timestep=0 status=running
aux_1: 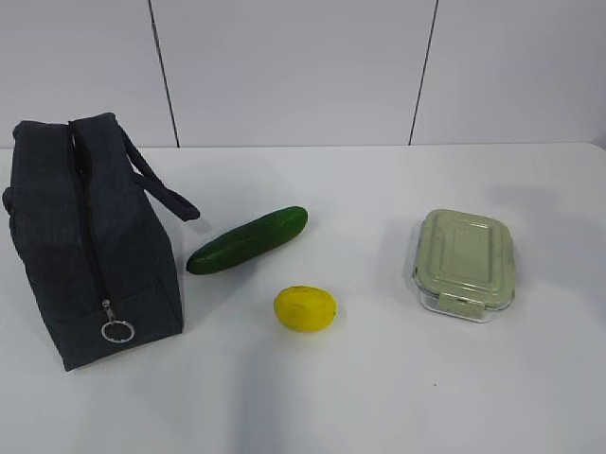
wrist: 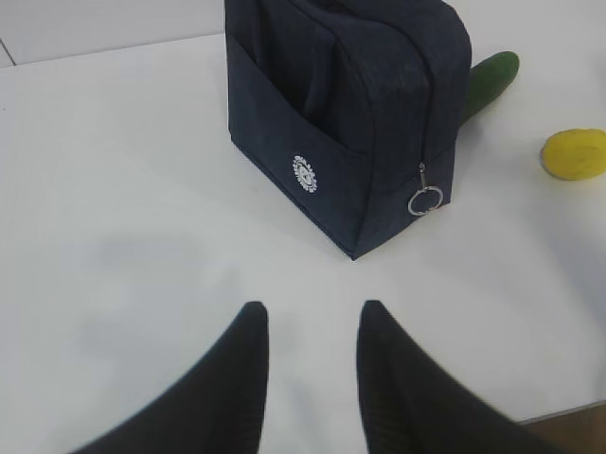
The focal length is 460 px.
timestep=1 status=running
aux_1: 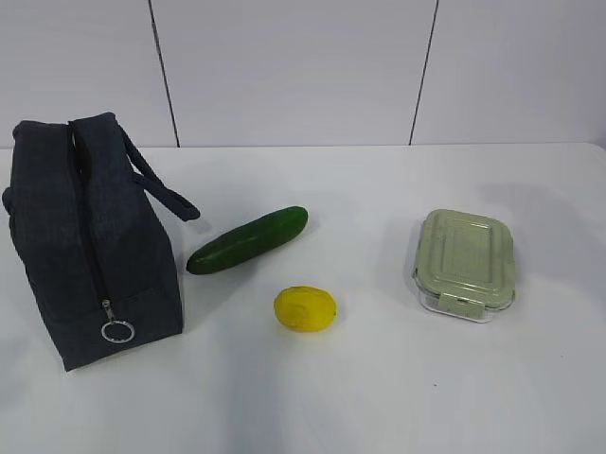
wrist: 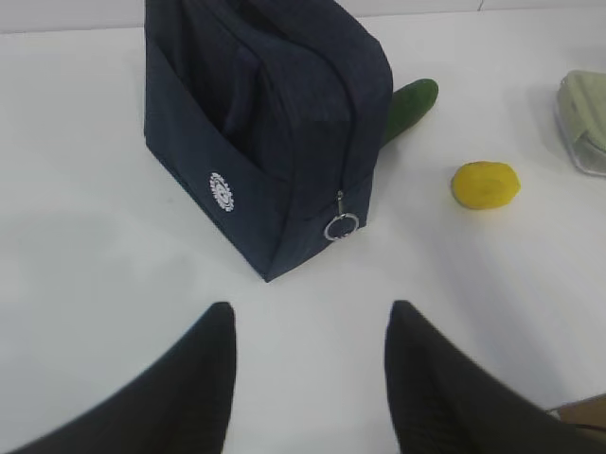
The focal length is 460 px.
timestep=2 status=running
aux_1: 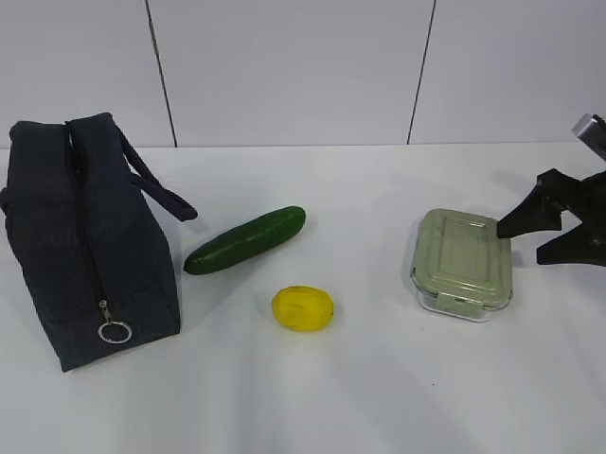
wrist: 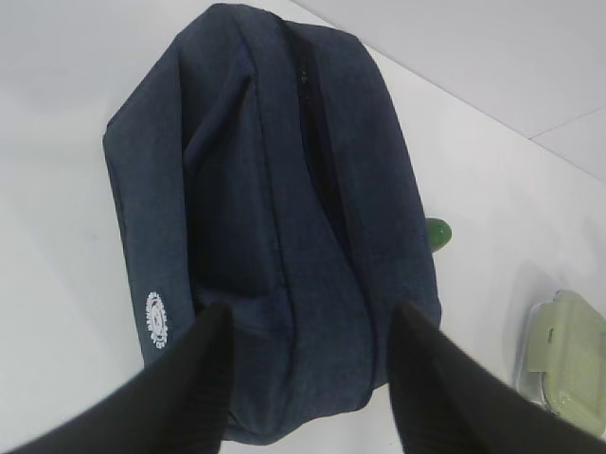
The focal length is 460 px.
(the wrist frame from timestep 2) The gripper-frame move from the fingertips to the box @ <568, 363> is 0.242 meters to the right, 0.212 meters down and 0.262 meters forward.
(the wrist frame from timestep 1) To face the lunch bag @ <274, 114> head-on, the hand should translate 0.019 meters to the left and 0.037 meters up.
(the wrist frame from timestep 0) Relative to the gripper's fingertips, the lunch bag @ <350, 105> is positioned 0.022 meters to the right, 0.039 meters up and 0.158 meters forward.
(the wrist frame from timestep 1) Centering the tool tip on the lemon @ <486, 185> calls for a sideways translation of 0.153 meters to the right.
